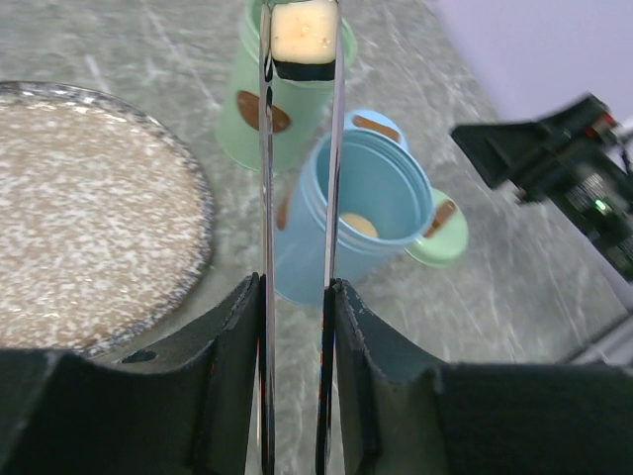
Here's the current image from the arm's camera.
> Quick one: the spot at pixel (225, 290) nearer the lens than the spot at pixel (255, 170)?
yep
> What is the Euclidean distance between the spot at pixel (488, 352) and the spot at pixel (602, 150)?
about 25.9cm
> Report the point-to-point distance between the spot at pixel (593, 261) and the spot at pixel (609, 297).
about 6.0cm
